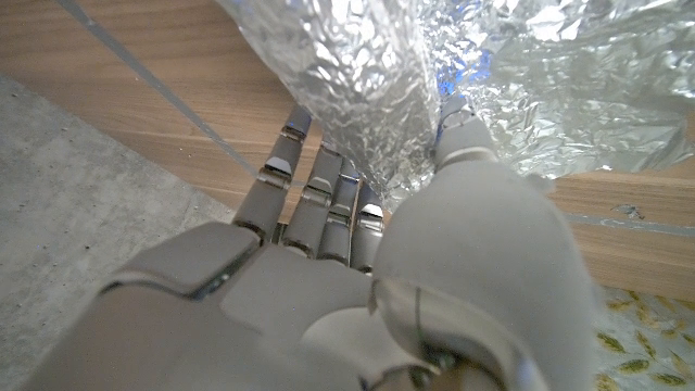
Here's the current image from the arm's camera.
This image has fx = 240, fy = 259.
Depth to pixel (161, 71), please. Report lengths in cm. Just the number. 20.2
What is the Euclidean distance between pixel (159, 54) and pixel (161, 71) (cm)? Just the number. 1.9
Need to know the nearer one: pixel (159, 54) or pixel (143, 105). pixel (159, 54)
